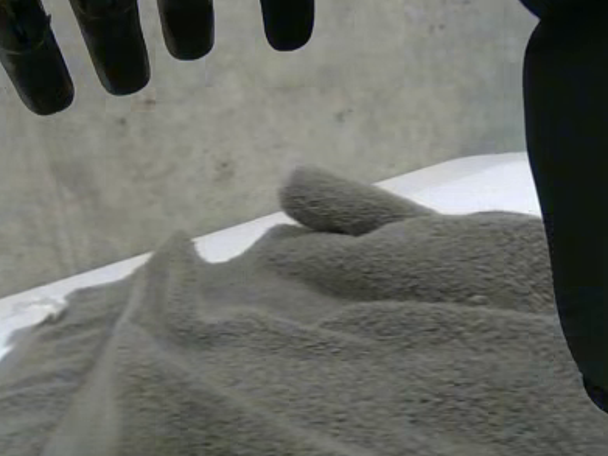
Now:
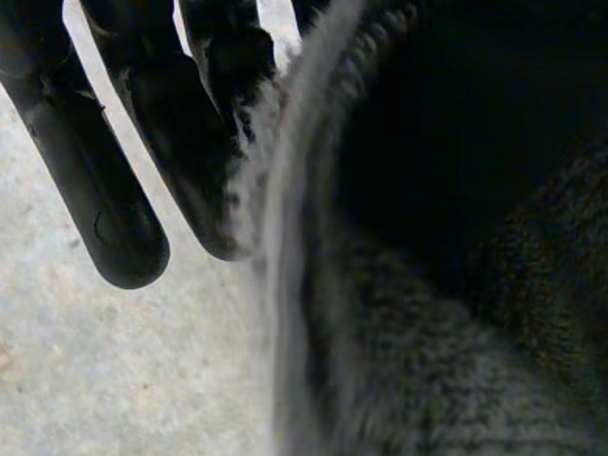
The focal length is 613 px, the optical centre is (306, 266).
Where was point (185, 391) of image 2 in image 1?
out of view
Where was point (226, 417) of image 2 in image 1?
out of view
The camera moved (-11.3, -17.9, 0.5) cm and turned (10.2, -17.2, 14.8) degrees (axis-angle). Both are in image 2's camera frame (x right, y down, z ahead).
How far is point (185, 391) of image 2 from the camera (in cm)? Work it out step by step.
In image 1: out of view, so can't triangulate
Depth by eye: about 66.3 cm
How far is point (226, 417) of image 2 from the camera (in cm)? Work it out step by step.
In image 1: out of view, so can't triangulate
Depth by eye: about 67.2 cm
